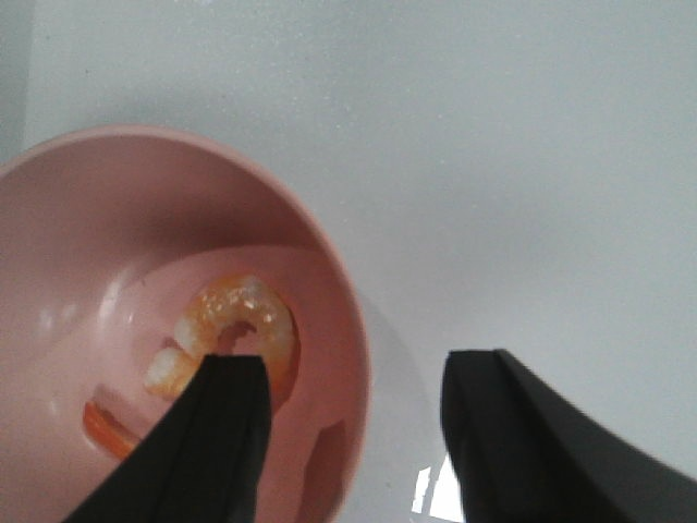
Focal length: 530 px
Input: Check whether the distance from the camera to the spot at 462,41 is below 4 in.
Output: no
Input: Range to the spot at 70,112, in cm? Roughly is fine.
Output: 21 cm
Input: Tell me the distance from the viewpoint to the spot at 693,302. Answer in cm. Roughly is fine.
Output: 19 cm
